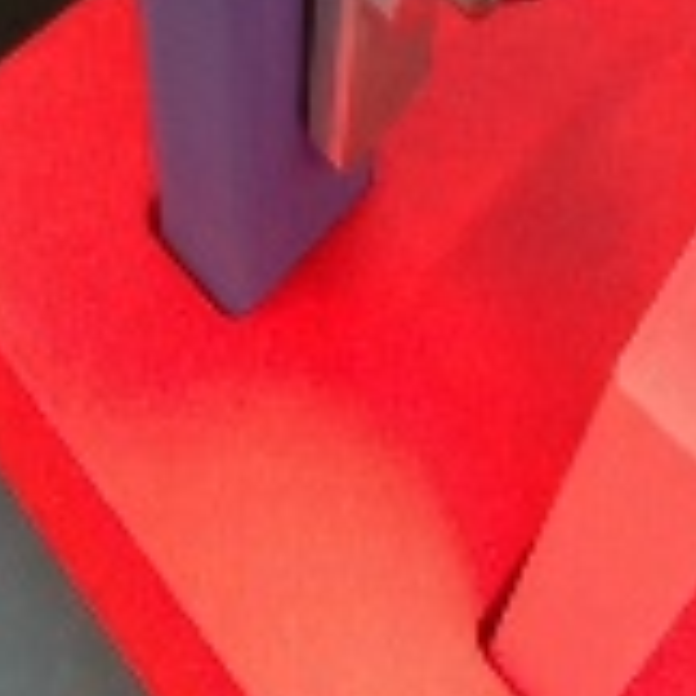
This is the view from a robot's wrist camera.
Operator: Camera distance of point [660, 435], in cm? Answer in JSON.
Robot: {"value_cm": 9.8}
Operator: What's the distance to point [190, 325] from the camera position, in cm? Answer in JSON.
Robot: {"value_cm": 15.6}
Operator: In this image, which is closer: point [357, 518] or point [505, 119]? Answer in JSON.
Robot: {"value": "point [357, 518]"}
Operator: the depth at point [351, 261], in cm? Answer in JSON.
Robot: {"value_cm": 16.4}
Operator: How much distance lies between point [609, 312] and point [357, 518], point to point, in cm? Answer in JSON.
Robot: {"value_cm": 5.0}
